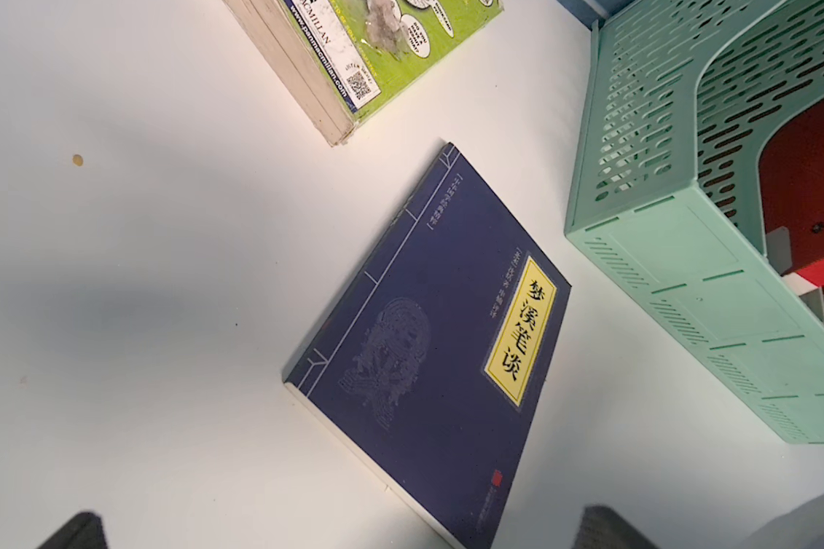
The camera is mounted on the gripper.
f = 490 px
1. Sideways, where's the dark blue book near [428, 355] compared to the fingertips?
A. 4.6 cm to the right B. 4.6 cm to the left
A
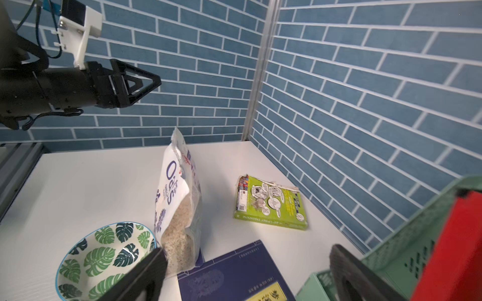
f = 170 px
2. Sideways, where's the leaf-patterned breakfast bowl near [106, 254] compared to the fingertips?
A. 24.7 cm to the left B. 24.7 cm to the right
A
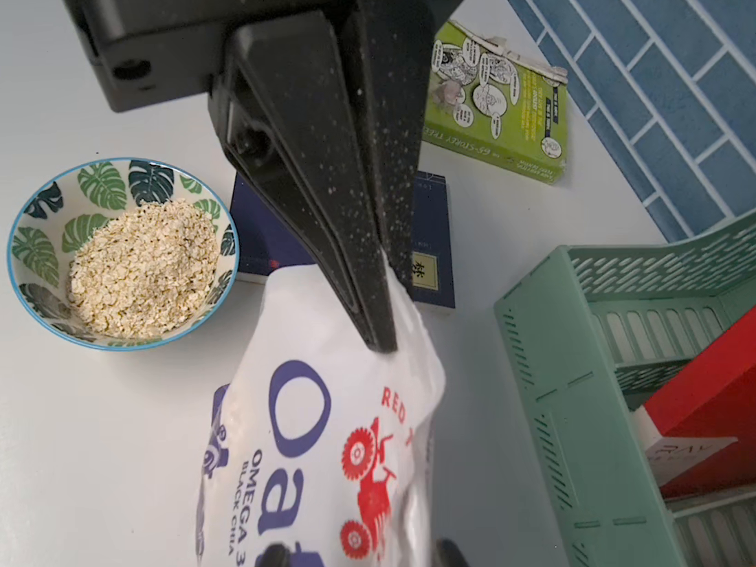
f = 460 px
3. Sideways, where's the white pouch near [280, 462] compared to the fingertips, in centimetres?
2.0 cm to the left
